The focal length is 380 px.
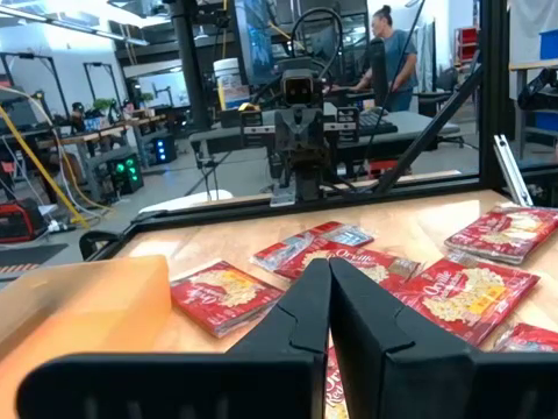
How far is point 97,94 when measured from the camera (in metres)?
5.160

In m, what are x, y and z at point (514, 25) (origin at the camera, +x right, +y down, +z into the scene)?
(2.308, -1.807, 3.554)

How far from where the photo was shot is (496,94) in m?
0.661

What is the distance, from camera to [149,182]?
529.1 cm

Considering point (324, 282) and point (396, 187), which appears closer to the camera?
point (324, 282)

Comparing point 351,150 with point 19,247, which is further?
point 19,247

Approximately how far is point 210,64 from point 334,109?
869 millimetres

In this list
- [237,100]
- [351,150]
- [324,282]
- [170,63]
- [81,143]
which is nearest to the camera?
[324,282]

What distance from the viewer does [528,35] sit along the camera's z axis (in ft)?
11.323

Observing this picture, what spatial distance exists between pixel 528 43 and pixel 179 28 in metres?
3.708

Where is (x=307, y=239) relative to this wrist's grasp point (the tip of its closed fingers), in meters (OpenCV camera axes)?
(0.030, 0.027, 0.486)

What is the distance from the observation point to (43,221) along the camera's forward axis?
3829mm

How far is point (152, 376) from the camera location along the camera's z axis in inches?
1.39

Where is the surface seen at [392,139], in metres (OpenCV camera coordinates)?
(0.322, -0.199, 1.054)

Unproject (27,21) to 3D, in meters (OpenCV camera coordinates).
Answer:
(-2.999, -2.242, 4.633)

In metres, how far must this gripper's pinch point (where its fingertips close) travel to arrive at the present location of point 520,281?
0.383

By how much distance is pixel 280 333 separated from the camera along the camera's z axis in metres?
0.064

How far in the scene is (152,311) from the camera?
0.423 m

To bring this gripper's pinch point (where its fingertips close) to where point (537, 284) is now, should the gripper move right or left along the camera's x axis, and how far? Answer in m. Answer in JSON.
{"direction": "right", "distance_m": 0.272}

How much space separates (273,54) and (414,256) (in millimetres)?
812

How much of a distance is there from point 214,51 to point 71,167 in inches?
149.24

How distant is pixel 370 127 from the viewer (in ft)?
3.635

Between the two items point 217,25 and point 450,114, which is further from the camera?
point 217,25

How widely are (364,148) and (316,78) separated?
0.498 m

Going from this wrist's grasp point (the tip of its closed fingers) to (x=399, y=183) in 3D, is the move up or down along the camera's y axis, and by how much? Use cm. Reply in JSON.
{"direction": "up", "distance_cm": 7.5}

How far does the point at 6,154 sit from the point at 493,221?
4702mm

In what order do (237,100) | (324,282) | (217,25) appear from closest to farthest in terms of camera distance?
(324,282)
(217,25)
(237,100)
